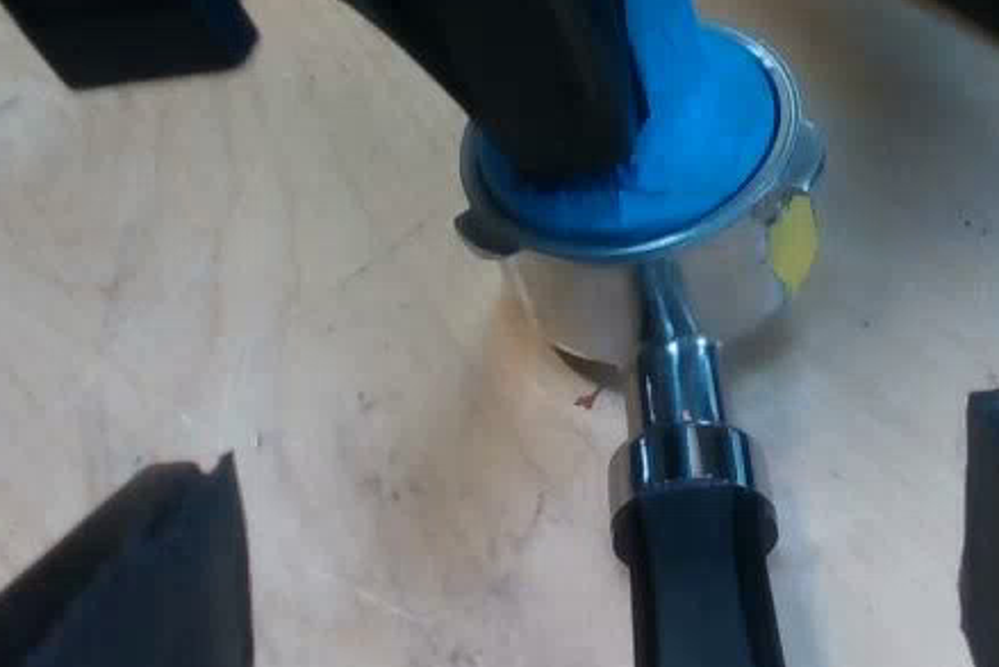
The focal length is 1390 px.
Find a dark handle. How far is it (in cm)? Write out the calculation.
Pixel: (695, 545)
Opposite edges: (633, 620), (771, 606)
Size in the image = sqrt((771 - 633)^2 + (620 - 606)^2) = 139 px
True size: about 2.0 cm
Depth = focal length * true size / size in the image = 1390 * 2.0 / 139 = 20.0 cm
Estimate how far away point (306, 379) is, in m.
0.257
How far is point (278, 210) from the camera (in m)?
0.282
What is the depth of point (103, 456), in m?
0.249
